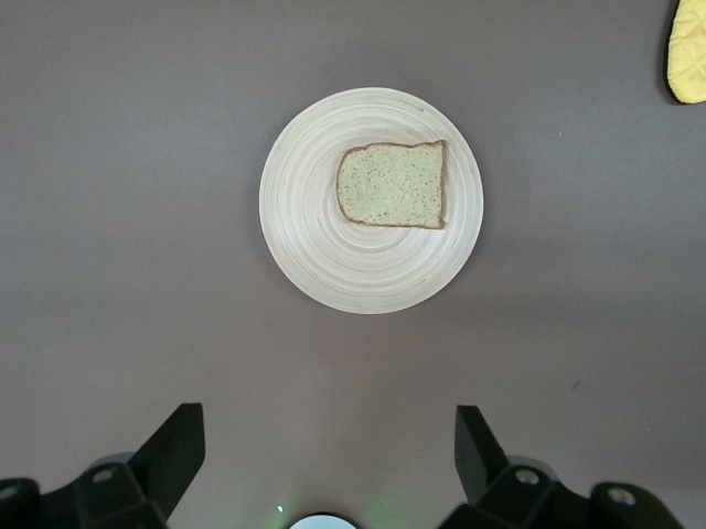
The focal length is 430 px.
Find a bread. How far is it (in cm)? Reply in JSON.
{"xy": [388, 182], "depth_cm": 58.3}
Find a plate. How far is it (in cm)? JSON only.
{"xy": [359, 269], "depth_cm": 62.5}
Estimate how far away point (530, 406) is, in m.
0.667
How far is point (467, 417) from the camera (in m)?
0.139
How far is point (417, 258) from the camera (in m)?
0.615
